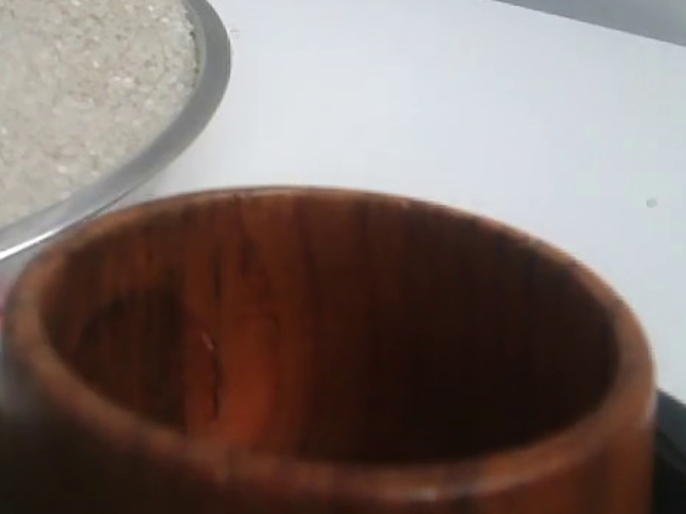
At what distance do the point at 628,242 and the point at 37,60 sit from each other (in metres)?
0.197

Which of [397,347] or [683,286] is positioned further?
[683,286]

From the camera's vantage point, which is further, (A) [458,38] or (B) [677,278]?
(A) [458,38]

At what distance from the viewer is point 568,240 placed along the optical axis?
0.233 metres

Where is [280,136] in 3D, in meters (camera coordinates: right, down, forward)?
(-0.023, -0.044, 0.258)

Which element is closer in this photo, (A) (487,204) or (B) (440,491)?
(B) (440,491)

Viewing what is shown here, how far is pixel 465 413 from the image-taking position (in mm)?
118

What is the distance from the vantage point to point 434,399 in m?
0.121

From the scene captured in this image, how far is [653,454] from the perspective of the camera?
8.3 centimetres

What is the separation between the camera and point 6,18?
240 mm

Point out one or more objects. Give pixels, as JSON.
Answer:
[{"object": "wooden cup", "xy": [324, 377]}]

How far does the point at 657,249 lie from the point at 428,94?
0.108 metres

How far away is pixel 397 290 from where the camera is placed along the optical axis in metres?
0.120

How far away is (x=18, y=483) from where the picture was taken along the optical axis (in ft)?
0.235

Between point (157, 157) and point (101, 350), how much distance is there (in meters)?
0.089

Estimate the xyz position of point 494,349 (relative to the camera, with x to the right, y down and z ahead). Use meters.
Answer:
(0.023, 0.014, 0.113)

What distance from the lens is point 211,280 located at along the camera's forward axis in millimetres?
114

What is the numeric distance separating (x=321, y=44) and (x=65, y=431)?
10.98 inches
